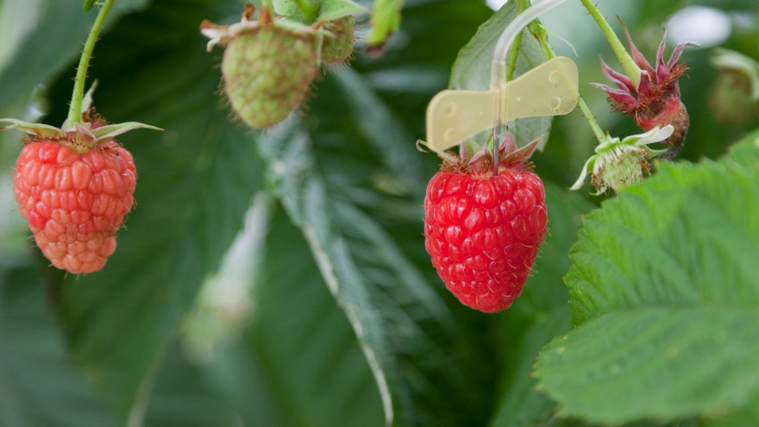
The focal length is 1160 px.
1. How far does the ripe red raspberry at pixel (485,230) sit from the hairy stem at pixel (580,101)? Answer in centimeters. No need to be exact. Leave out the unit.
3
2. How far does the unripe green raspberry at pixel (267,73) sit from point (752,335)? Answer in centimeters. No need to be exact. Leave out the unit.
8
3. How far does the yellow plastic tag at pixel (513,97) sit from point (492,167)? Answer in centimeters. No need to be exact. Leave out the unit.
2
4. How far does point (506,108) sit from point (710,293)? Answer in centimeters. No need to be exact. Leave out the unit.
4
5. Find the distance between the hairy stem at pixel (580,101) and the camera. Answer in centimeters. No need to be exact. Leave out the unit.
20
6. Say the depth of the yellow plastic tag at pixel (513,97). Answer in centimeters. No need to be exact. Leave out the unit.
19
